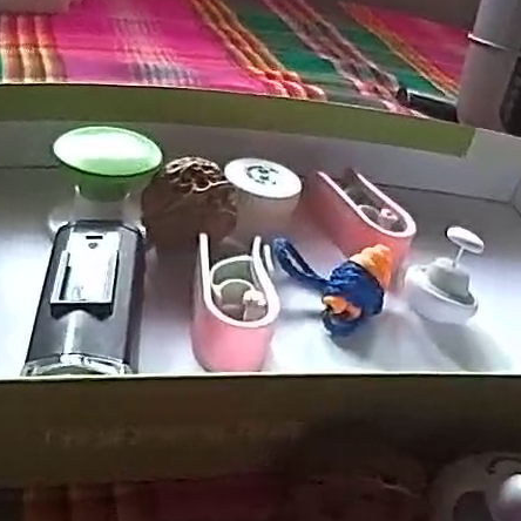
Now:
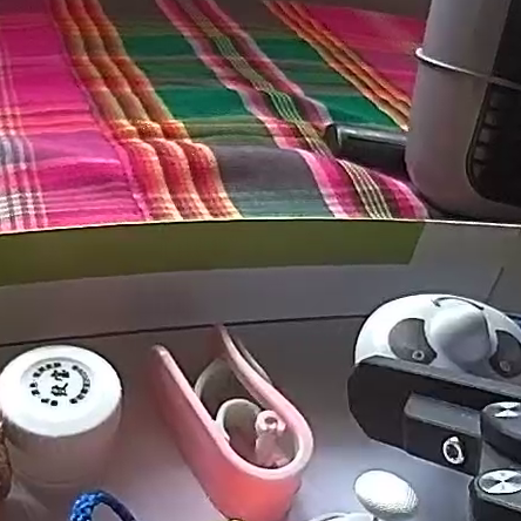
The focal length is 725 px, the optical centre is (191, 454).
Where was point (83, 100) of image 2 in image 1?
[219, 51]
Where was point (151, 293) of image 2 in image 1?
[303, 147]
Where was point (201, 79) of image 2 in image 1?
[301, 49]
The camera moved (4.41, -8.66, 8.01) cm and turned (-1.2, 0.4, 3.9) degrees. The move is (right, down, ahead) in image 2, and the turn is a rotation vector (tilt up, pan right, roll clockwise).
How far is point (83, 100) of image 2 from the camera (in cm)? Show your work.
Match in image 1: (219, 51)
Lens distortion: too large to triangulate
Depth ≈ 28.2 cm
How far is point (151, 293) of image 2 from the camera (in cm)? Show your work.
Match in image 1: (303, 147)
Lens distortion: too large to triangulate
Depth ≈ 17.9 cm
